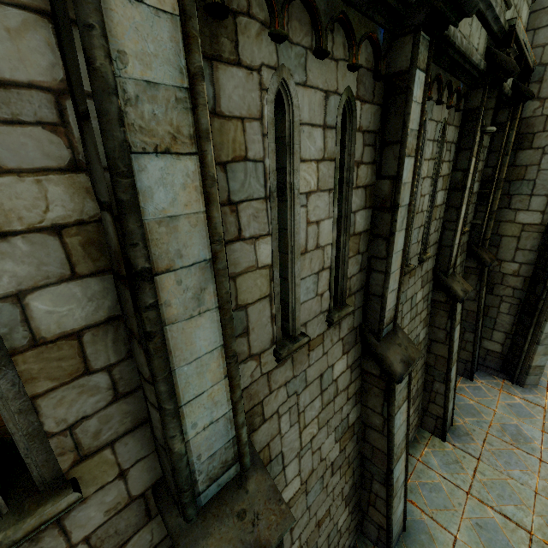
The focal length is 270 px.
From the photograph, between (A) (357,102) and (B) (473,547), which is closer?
(A) (357,102)

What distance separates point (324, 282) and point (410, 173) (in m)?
1.92

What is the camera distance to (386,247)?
371 cm

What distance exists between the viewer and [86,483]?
5.88 feet

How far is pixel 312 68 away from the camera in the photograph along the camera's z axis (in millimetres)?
2367

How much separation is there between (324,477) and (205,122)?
4.93m

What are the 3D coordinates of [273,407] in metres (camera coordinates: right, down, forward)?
(0.00, 1.50, 3.08)

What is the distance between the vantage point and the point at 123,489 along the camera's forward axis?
2.00 metres

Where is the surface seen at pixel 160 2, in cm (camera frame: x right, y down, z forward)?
(-51, -123, 124)

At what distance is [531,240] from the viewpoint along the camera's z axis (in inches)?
330

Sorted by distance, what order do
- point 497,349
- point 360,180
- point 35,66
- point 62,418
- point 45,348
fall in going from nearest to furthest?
point 35,66, point 45,348, point 62,418, point 360,180, point 497,349

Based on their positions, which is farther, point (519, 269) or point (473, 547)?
point (519, 269)

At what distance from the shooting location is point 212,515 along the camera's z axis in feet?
7.25

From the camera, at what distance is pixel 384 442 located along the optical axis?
15.2 ft

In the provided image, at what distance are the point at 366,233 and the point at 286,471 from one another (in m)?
3.27

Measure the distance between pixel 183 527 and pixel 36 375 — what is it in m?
1.64

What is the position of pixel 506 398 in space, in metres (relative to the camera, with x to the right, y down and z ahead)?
(7.55, 4.05, 8.90)

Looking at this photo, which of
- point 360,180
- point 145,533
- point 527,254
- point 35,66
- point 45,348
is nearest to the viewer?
point 35,66

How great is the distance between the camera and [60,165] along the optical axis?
52.8 inches

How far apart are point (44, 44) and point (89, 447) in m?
2.21

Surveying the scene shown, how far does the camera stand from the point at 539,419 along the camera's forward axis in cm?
812

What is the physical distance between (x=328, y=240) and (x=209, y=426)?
219 centimetres

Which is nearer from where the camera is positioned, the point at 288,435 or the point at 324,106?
the point at 324,106
